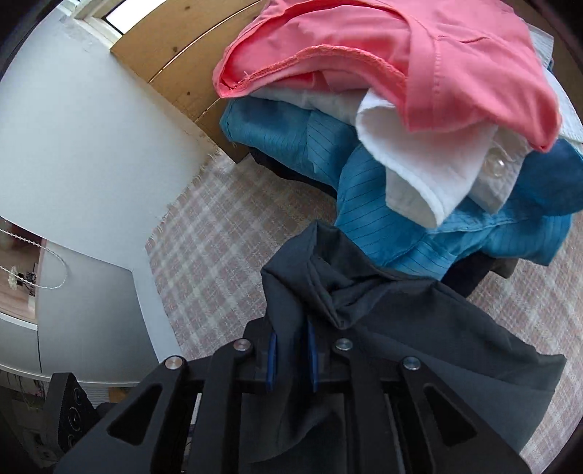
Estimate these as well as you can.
Camera distance of the spot at (292, 348), in centimetres?
Answer: 9.1 centimeters
Which is farther out, the spot at (212, 252) or the spot at (344, 324)?
Answer: the spot at (212, 252)
Estimate depth: the spot at (204, 269). (in centimetres)
Answer: 26.5 centimeters
Judge whether the spot at (359, 375) lies more than 9 centimeters away from the camera.
Answer: nope
Looking at this photo, what's the depth of the spot at (246, 282), in centimetres?
Answer: 23.0 centimeters
Is the spot at (323, 383) less than 4 centimeters out from the lens?
Answer: nope
